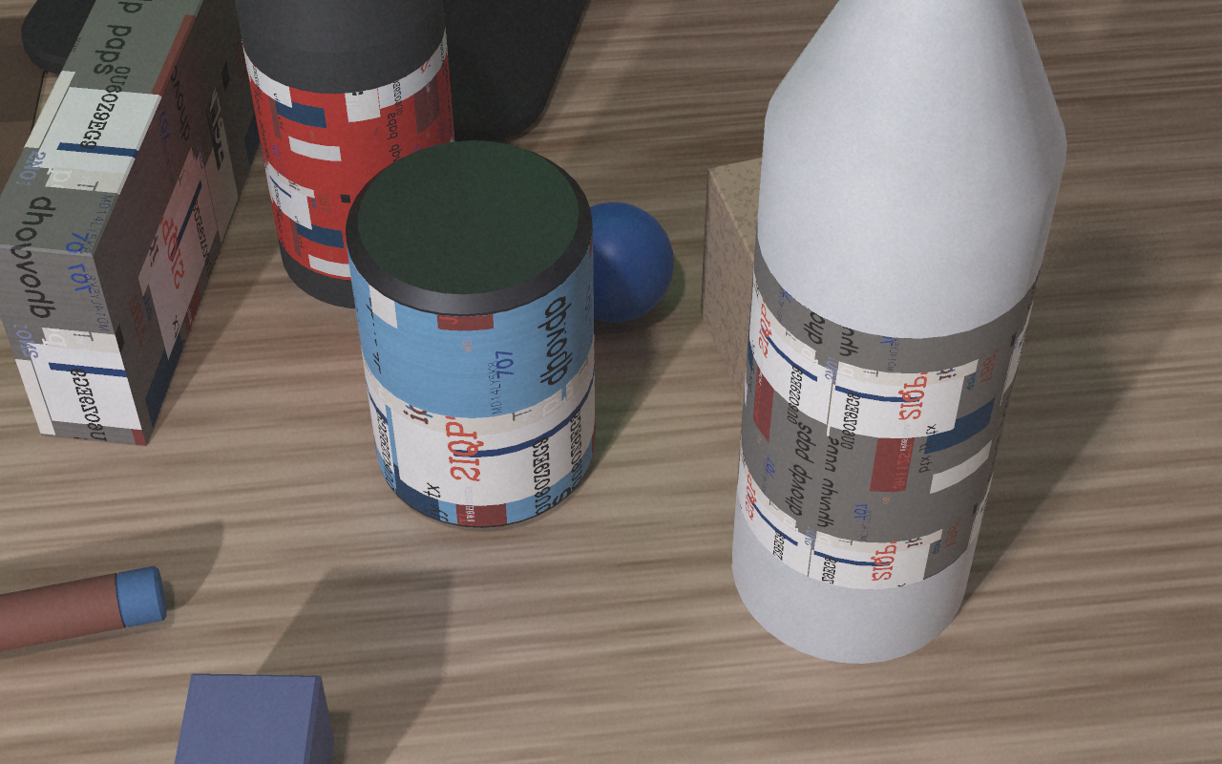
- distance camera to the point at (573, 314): 23.2 inches.
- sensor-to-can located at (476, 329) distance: 22.4 inches.
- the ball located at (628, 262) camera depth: 26.6 inches.
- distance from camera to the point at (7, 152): 30.0 inches.
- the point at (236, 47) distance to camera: 28.5 inches.
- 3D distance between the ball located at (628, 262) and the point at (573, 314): 3.6 inches.
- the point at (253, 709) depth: 21.9 inches.
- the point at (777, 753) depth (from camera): 23.2 inches.
